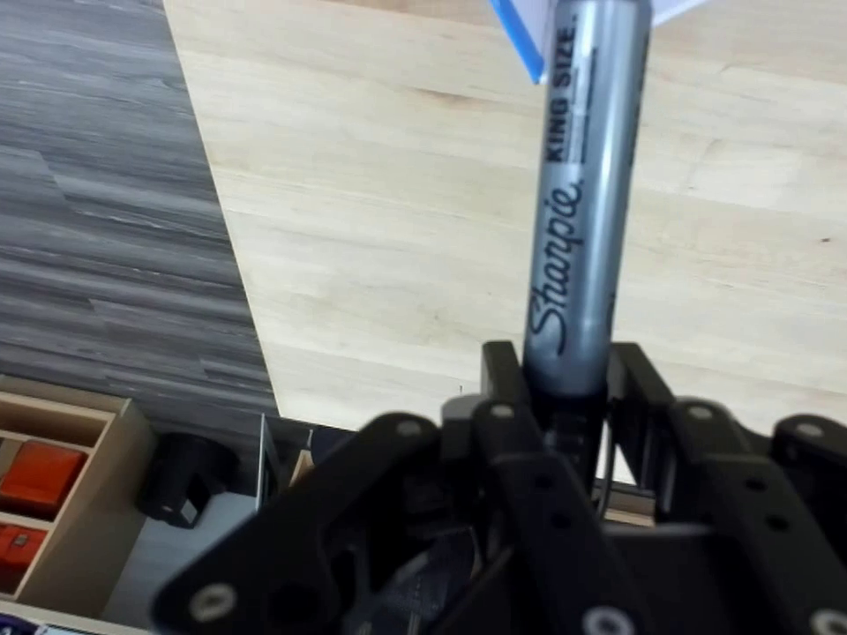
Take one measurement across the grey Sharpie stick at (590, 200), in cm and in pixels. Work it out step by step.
True size ~ 1.9 cm
Opposite edges: (538, 196), (627, 204)
Size in pixels = sqrt((627 - 538)**2 + (204 - 196)**2) = 89 px
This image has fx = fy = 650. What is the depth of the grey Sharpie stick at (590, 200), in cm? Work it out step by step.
Distance from the camera = focal length * true size / size in pixels = 650 * 1.9 / 89 = 13.9 cm
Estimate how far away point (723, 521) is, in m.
0.10
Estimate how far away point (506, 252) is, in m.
0.46
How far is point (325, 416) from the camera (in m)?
0.71
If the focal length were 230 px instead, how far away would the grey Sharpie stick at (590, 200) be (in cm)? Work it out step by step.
Distance from the camera = focal length * true size / size in pixels = 230 * 1.9 / 89 = 4.9 cm
